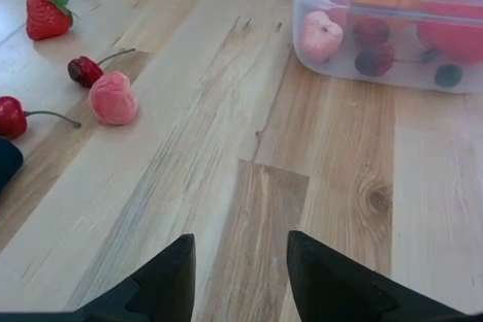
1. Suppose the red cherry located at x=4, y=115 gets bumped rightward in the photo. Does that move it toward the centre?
Yes.
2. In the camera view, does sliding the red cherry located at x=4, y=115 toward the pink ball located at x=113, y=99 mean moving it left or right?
Right.
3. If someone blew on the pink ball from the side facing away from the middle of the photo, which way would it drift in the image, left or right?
Right.
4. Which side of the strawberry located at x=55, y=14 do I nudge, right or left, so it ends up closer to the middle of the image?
Left.
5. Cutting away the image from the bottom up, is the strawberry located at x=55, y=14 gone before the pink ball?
No.
